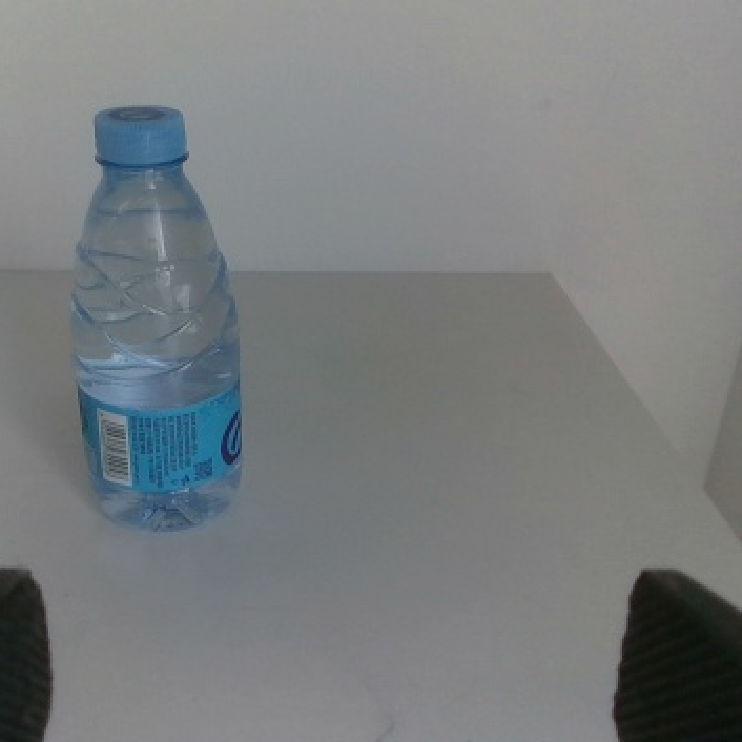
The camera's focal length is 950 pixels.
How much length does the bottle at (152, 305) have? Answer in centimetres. 17
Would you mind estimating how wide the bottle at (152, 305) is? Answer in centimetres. 6
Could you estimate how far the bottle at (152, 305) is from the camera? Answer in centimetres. 35
